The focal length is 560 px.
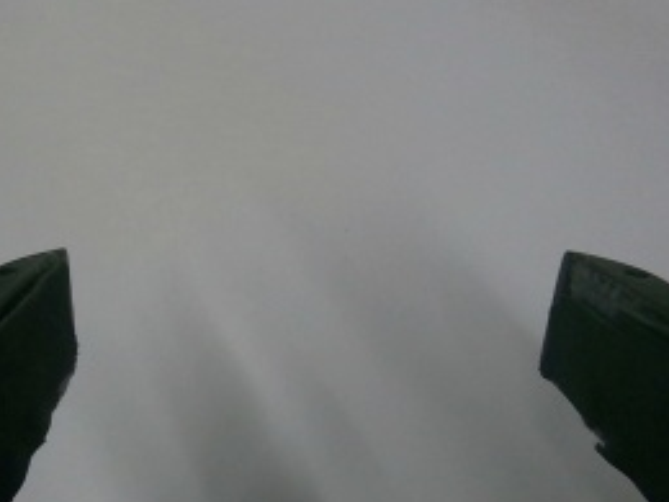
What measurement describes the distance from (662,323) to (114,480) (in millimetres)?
128

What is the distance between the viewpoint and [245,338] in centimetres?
16.5

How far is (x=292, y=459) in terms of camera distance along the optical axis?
0.478ft

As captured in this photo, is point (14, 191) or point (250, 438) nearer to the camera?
point (250, 438)

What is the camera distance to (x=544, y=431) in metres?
0.153

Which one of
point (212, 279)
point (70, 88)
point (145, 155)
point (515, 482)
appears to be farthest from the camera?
point (70, 88)

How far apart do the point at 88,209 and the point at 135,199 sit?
0.017m

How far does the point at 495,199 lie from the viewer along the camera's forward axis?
0.198 m

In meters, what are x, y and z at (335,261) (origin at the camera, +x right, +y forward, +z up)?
(0.000, 0.182, -0.003)

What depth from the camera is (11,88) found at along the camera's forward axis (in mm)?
229

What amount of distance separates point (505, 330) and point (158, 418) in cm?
10.2

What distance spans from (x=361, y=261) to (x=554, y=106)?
10.4cm

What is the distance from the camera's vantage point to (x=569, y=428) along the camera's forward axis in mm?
154

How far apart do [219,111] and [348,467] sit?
0.143m

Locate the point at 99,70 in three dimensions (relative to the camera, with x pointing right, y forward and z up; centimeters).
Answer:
(-10.5, 23.6, 8.0)

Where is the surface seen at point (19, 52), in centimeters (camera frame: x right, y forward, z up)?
(-14.8, 24.4, 9.4)

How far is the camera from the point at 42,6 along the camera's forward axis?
0.266 metres

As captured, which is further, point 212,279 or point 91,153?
point 91,153

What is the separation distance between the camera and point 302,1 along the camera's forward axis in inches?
10.47

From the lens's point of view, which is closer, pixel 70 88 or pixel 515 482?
pixel 515 482

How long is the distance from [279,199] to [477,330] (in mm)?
78

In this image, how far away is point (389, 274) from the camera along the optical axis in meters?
0.180

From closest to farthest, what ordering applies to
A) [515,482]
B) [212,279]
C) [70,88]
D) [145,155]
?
1. [515,482]
2. [212,279]
3. [145,155]
4. [70,88]
